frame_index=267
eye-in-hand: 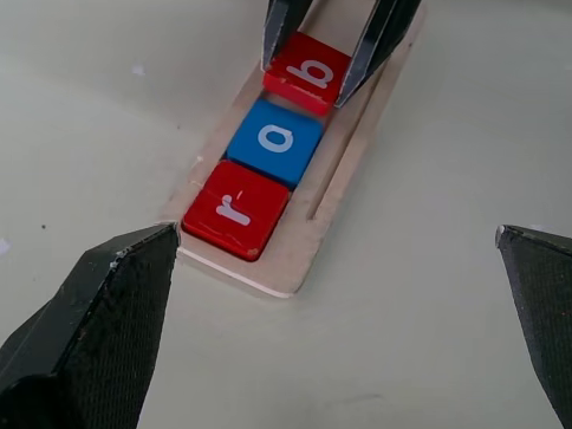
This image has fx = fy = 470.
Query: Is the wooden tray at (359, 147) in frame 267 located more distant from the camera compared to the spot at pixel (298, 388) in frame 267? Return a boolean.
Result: true
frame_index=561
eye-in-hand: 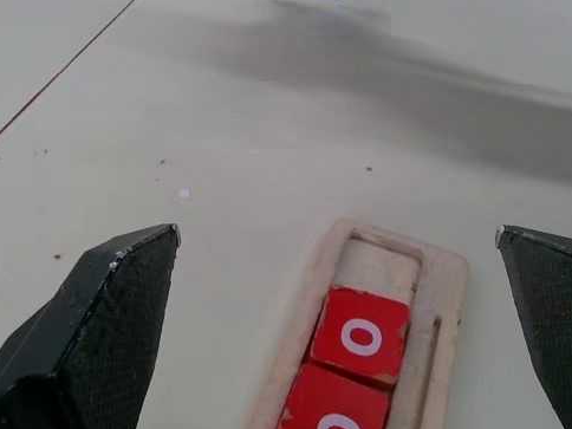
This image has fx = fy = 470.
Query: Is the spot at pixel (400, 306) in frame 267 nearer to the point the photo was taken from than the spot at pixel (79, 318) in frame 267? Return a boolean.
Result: false
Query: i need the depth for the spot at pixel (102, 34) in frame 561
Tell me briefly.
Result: About 290 mm from the camera.
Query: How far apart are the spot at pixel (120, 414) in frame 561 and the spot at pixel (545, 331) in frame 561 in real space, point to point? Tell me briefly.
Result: They're about 75 mm apart.
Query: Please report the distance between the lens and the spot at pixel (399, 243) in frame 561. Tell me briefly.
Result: Roughly 198 mm.
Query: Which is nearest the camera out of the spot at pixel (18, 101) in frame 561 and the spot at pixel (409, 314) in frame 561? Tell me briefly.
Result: The spot at pixel (409, 314) in frame 561, it seems.
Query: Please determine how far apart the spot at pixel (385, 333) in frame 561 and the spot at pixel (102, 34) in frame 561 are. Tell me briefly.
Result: Roughly 249 mm in a straight line.
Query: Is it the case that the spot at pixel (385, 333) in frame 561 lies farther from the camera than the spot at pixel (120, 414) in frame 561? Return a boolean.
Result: true
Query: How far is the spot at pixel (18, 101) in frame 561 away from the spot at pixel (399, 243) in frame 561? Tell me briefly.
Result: My estimate is 211 mm.
